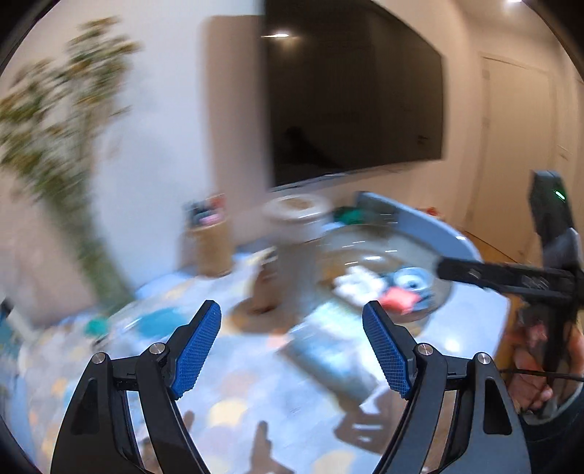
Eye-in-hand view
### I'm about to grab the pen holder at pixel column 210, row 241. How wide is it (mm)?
77

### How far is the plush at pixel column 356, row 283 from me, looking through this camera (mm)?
370

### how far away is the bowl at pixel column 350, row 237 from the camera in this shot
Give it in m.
0.494

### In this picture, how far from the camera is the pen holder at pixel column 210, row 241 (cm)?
40.7

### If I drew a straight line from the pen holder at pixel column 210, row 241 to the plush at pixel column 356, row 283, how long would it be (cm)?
27.7

